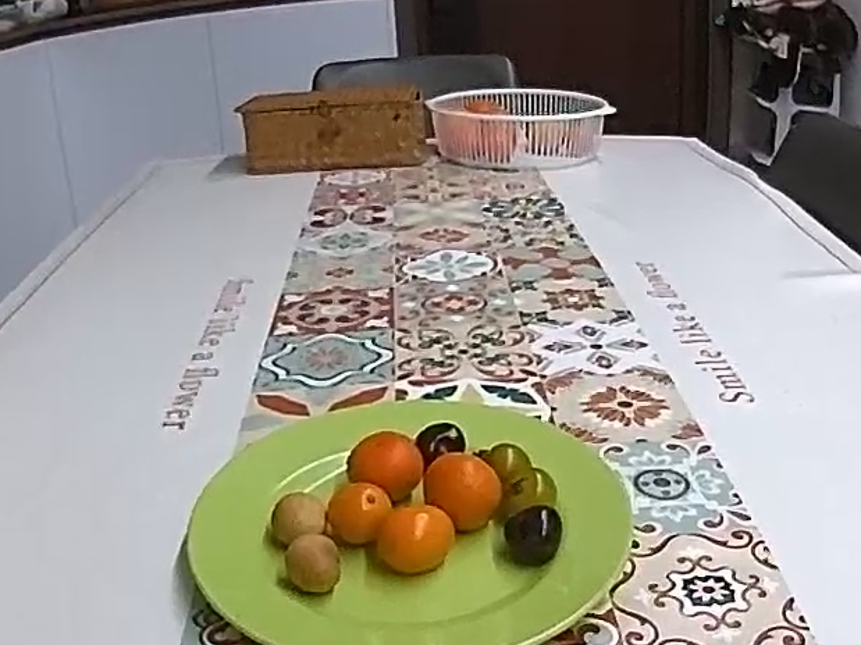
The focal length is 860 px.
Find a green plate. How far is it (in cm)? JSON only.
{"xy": [486, 609], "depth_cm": 37.9}
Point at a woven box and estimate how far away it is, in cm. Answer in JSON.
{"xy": [362, 125], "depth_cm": 114.3}
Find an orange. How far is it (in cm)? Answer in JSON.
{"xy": [416, 540], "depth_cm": 40.1}
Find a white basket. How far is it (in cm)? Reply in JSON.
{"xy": [525, 125], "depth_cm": 106.7}
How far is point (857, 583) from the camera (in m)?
0.374
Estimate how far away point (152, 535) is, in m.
0.463
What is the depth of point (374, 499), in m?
0.418
